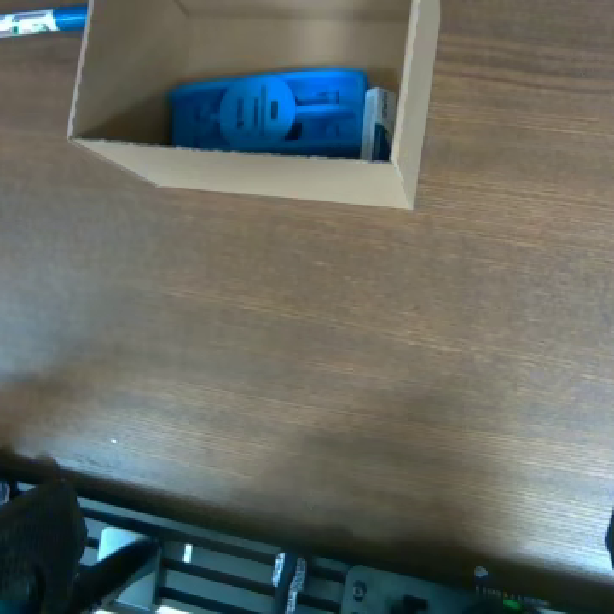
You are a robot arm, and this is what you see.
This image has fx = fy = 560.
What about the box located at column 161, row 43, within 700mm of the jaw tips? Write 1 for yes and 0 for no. 1
